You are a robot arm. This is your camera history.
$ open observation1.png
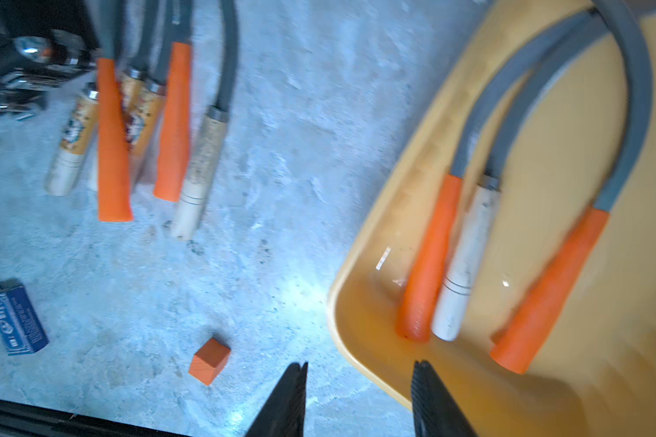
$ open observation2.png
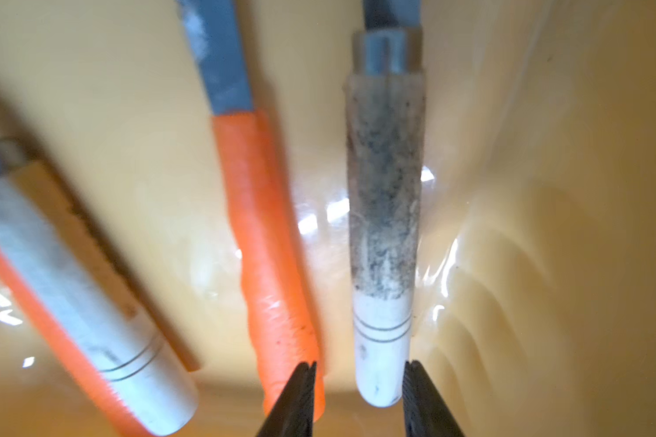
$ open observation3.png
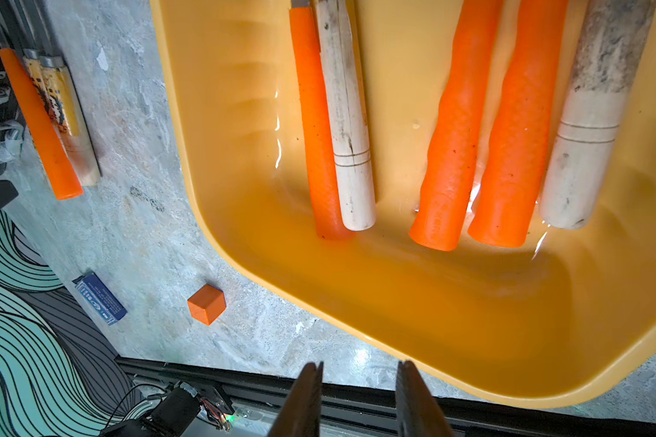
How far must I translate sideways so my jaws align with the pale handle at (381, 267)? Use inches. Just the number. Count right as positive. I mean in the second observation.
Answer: 0.3
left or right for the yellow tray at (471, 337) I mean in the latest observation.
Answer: right
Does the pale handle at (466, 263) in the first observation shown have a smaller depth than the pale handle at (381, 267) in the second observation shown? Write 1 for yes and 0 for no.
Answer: 0
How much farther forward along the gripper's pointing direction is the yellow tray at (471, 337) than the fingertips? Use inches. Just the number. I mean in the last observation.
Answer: 2.5
